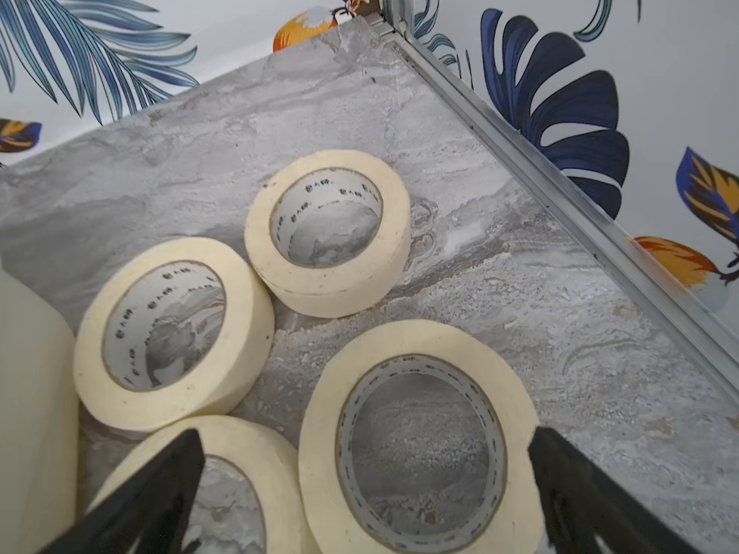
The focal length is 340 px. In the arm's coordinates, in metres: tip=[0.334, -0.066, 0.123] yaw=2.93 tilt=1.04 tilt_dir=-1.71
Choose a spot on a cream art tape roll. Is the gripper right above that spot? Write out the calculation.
Cream art tape roll: at (332, 180)
Where the gripper would land: (396, 471)
Gap right in the image ≈ -0.043 m
Gap up in the image ≈ 0.183 m
Image right, in the arm's axes = (cos(yaw), sin(yaw)) = (cos(2.93), sin(2.93)) = (-0.978, 0.210)
Image up, in the arm's axes = (-sin(yaw), cos(yaw)) = (-0.210, -0.978)
Move = gap right × image right + gap up × image up = -0.043 × (-0.978, 0.210) + 0.183 × (-0.210, -0.978) = (0.004, -0.188) m
Target = tip + move = (0.334, -0.066) + (0.004, -0.188) = (0.338, -0.254) m
Length of the move = √(0.004² + (-0.188)²) = 0.188 m
Lined up (within 0.02 m)? 0.188 ≥ 0.02, so no
